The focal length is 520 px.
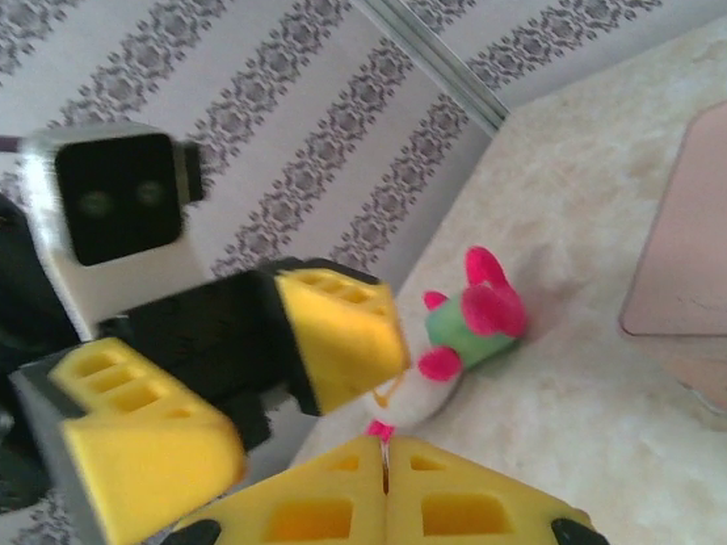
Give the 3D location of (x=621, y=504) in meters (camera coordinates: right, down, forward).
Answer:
(0.158, 0.142, 0.310)

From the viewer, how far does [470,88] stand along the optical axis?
0.871m

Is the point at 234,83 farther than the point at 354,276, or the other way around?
the point at 234,83

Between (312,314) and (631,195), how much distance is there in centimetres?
40.4

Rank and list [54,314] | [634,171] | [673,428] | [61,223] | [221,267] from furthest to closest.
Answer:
[221,267], [634,171], [673,428], [54,314], [61,223]

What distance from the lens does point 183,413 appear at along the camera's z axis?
0.399 ft

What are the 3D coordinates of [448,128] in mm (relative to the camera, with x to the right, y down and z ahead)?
(146, -249, 884)

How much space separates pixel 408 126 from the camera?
85.7cm

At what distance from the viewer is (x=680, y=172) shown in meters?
0.313

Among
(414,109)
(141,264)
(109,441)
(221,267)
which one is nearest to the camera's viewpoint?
(109,441)

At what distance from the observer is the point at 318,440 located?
69.6 cm

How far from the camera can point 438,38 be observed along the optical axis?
83.3 cm

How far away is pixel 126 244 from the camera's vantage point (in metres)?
0.183

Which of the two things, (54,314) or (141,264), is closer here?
(141,264)

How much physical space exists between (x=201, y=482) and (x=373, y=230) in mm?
728

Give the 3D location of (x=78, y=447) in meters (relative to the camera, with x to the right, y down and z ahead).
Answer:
(-0.063, 0.039, 0.116)

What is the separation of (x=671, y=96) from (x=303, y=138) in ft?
1.614

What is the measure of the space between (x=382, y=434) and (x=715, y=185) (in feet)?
1.142

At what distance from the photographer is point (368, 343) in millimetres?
171

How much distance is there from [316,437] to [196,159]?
1.886 feet

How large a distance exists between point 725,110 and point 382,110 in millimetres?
583

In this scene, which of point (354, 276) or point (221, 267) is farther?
point (221, 267)

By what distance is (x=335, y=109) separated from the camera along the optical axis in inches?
31.83
